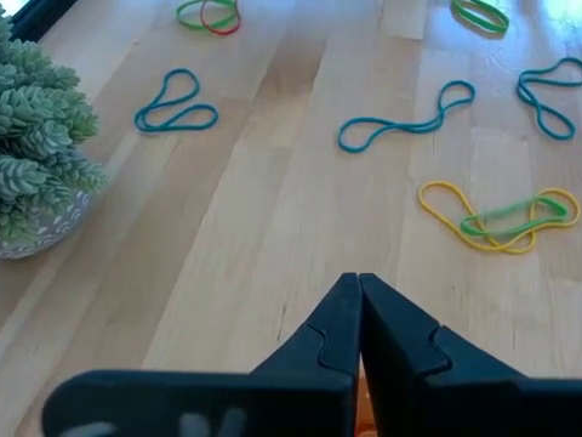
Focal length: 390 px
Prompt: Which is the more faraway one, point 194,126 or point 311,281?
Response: Point 194,126

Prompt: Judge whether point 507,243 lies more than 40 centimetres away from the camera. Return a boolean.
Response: False

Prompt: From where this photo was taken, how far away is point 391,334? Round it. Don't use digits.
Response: Seven centimetres

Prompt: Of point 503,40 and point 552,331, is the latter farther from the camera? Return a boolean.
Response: False

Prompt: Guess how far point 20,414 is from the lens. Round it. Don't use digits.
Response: Twenty-two centimetres

